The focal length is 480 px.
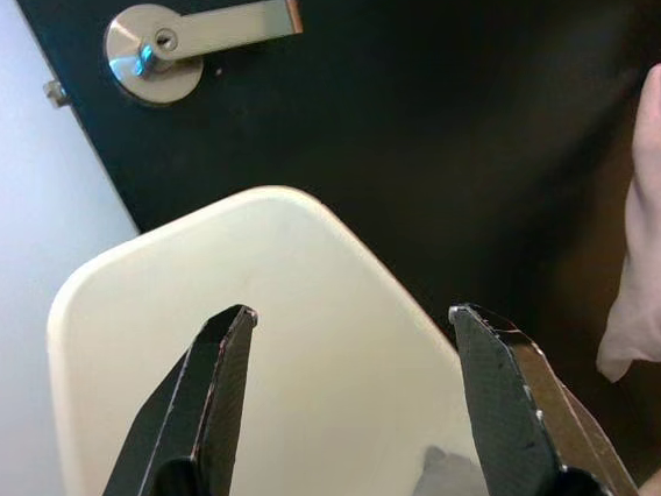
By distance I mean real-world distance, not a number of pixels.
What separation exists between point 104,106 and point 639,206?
51.6cm

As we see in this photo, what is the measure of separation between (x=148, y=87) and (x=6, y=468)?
1.178 feet

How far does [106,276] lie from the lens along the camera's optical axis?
0.30 meters

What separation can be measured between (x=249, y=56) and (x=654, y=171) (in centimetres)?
42.9

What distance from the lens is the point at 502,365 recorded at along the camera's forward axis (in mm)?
84

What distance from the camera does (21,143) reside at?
1.204ft

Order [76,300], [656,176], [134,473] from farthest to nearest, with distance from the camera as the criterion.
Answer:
[656,176], [76,300], [134,473]

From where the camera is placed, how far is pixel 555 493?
6.5 cm

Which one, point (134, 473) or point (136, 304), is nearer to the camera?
point (134, 473)

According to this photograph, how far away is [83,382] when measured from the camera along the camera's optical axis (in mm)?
281

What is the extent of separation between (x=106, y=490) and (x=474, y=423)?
0.07 metres

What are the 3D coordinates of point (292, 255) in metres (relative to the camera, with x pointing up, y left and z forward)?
(-0.005, 0.027, 0.335)

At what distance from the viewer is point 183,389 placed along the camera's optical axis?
76 millimetres

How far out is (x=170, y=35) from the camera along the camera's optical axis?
0.966ft

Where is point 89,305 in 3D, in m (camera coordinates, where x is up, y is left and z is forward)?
(-0.036, 0.150, 0.292)

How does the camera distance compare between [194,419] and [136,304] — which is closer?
[194,419]

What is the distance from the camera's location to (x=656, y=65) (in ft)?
1.89

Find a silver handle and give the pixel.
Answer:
(199, 33)
